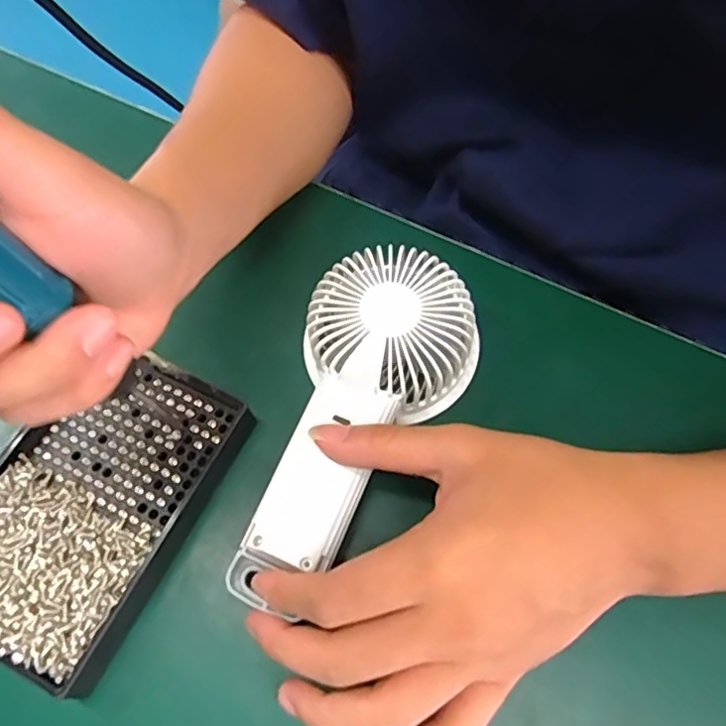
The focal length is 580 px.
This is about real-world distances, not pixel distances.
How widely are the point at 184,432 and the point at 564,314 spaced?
0.211m

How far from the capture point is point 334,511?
25.1 centimetres

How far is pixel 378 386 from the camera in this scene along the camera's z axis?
0.265m

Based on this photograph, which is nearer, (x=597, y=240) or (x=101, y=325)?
(x=101, y=325)

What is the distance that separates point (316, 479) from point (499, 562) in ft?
0.295

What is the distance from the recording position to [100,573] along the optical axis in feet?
0.797

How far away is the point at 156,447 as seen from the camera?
27.5cm

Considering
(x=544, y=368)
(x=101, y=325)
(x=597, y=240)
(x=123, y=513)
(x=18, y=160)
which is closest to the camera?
(x=18, y=160)

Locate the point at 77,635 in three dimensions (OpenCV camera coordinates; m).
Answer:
(-0.113, 0.108, 0.232)

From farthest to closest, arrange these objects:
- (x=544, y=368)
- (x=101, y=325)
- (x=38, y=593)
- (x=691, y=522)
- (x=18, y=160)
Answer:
(x=544, y=368), (x=38, y=593), (x=691, y=522), (x=101, y=325), (x=18, y=160)

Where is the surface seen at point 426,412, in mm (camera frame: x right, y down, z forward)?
(32, 25, 292)

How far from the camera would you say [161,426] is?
0.281 m

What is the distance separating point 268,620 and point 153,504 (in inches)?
2.96

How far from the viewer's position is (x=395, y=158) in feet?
1.353

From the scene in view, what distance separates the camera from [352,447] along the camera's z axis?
243mm

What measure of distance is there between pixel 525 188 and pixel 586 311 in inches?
3.55

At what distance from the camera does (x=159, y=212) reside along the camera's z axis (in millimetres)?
196

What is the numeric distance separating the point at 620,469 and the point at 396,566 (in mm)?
95

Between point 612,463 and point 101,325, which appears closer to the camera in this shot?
point 101,325

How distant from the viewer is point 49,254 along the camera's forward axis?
178 millimetres

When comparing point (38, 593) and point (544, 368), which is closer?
point (38, 593)

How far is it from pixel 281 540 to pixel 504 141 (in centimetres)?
26.8

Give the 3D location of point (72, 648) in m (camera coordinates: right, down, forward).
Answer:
(-0.114, 0.112, 0.230)
